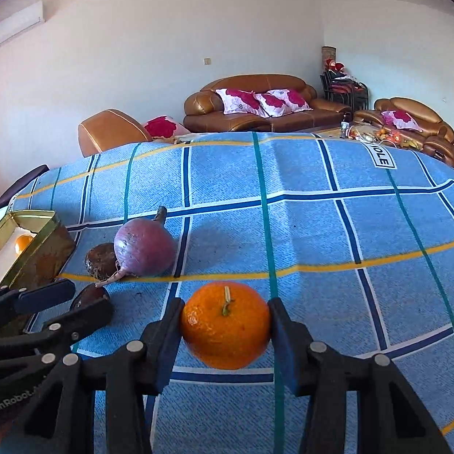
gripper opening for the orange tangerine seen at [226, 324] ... 4 centimetres
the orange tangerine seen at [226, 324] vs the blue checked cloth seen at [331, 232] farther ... the blue checked cloth
